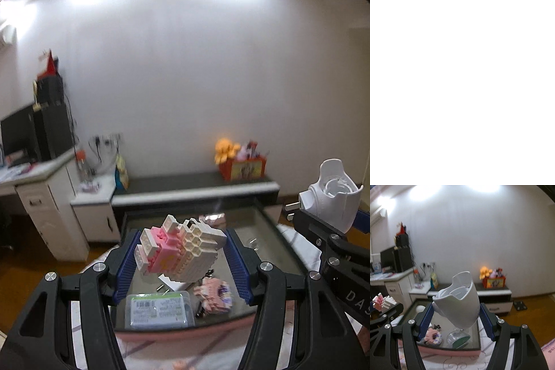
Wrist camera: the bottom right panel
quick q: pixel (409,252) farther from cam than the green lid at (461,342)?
yes
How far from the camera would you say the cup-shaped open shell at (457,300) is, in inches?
The cup-shaped open shell at (457,300) sits about 3.3 in away.
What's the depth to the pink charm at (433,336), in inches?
Around 8.0 in.
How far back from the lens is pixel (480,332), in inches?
9.9 in, roughly.
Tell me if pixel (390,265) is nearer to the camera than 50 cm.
no
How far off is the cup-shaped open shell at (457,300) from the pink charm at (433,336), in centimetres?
20.7 cm or so.
